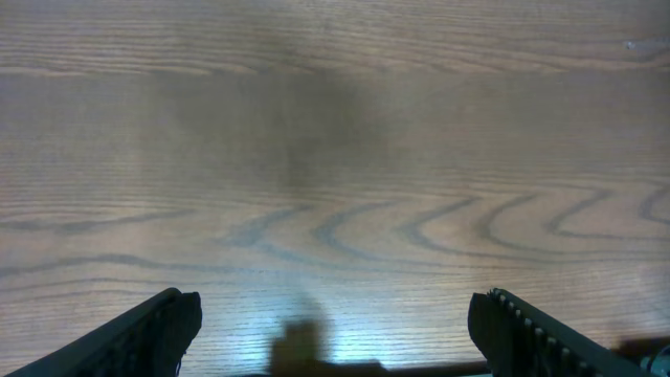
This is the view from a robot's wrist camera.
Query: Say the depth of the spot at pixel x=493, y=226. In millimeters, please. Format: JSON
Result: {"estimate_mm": 439}
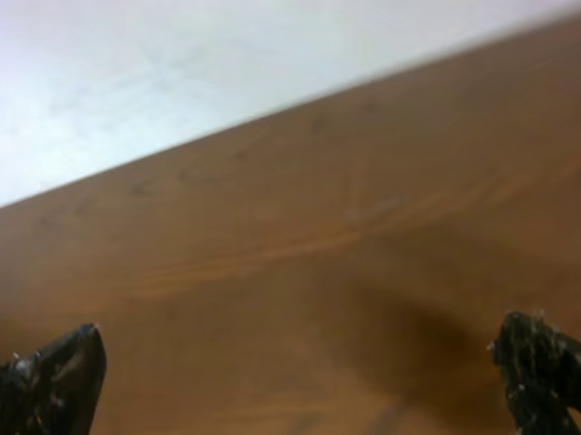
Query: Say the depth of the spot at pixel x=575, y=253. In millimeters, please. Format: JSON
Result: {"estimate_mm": 370}
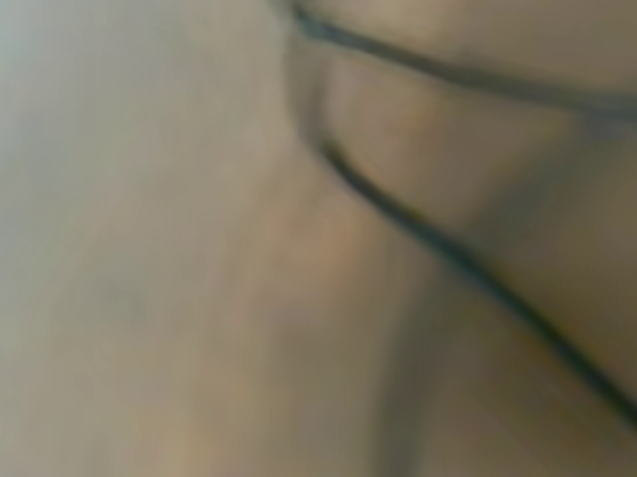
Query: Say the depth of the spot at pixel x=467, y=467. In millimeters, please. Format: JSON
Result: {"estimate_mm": 221}
